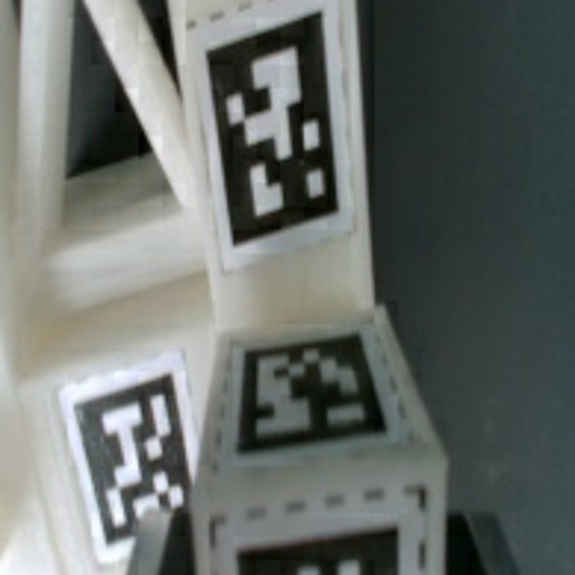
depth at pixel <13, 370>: 11.4cm.
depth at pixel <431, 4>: 17.5cm.
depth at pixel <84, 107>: 17.5cm.
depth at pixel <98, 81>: 17.3cm.
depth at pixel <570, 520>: 23.1cm.
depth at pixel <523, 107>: 18.5cm.
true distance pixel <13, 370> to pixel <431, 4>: 15.3cm.
